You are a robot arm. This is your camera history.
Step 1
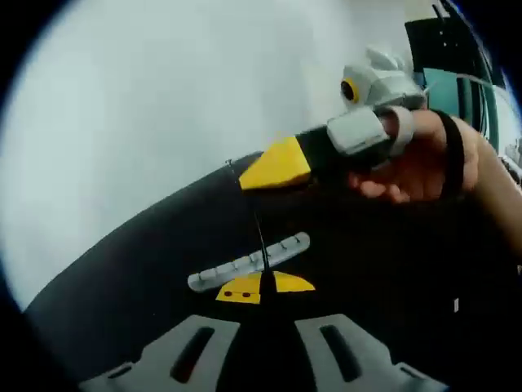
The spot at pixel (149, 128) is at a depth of 0.268 m.
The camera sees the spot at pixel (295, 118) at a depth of 0.622 m.
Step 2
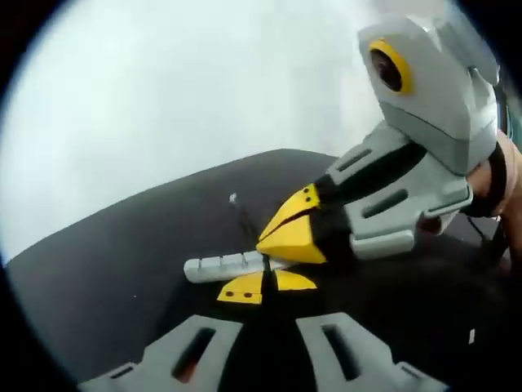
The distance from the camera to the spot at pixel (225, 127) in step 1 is 0.410 m.
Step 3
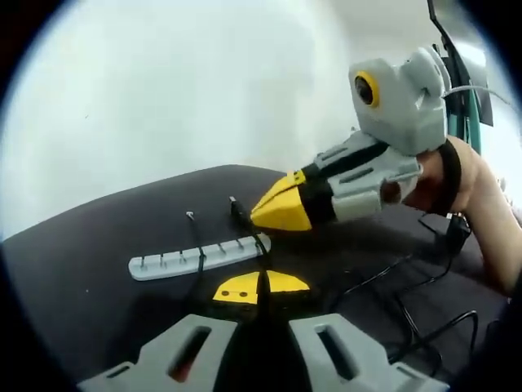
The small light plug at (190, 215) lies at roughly 0.199 m from the camera.
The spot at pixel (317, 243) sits 0.169 m from the camera.
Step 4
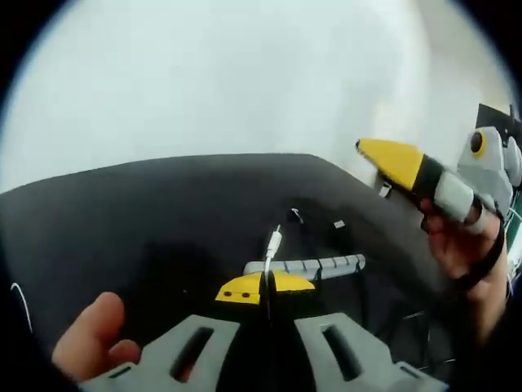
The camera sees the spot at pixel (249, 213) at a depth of 0.192 m.
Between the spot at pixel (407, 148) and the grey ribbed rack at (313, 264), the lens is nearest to the spot at pixel (407, 148).
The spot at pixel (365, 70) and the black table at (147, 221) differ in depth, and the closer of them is the black table at (147, 221).
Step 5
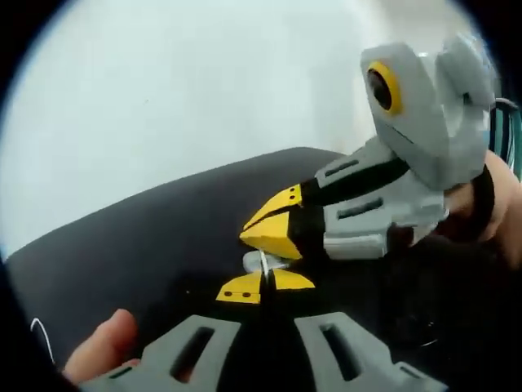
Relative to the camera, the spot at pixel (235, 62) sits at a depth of 0.280 m.
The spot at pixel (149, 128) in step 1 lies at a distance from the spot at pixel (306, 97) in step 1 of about 0.629 m.
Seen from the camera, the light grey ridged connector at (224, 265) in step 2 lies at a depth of 0.117 m.
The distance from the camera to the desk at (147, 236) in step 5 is 0.153 m.
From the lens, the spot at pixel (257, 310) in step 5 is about 0.064 m away.
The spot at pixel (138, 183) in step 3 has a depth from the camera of 0.289 m.
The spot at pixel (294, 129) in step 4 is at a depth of 0.391 m.
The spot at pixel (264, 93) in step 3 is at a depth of 0.514 m.
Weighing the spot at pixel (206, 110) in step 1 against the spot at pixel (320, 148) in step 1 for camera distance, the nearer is the spot at pixel (320, 148) in step 1.
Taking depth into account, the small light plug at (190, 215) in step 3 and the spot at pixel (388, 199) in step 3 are 0.205 m apart.
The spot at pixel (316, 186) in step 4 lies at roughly 0.296 m from the camera.
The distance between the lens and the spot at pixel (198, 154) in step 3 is 0.399 m.
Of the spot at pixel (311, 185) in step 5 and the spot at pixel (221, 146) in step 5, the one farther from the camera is the spot at pixel (221, 146) in step 5.
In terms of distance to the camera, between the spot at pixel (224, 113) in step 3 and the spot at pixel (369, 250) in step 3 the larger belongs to the spot at pixel (224, 113) in step 3.
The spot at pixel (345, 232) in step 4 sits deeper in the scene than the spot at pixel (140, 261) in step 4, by 0.097 m.
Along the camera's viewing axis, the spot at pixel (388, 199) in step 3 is 0.096 m out.
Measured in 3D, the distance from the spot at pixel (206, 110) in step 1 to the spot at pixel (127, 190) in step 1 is 0.249 m.
